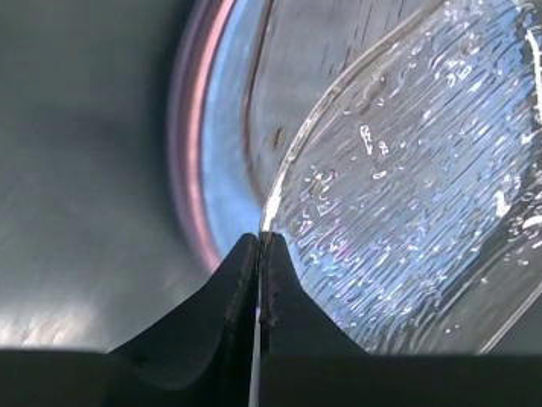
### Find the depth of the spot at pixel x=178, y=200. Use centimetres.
about 22.2 centimetres

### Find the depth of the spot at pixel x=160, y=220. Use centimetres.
about 24.3 centimetres

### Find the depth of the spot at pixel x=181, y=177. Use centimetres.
about 21.2 centimetres

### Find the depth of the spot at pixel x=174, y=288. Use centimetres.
about 25.8 centimetres

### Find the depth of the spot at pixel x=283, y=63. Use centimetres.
about 22.0 centimetres

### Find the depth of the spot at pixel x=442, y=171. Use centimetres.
about 18.6 centimetres

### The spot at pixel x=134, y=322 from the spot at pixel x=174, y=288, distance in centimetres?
about 2.1 centimetres

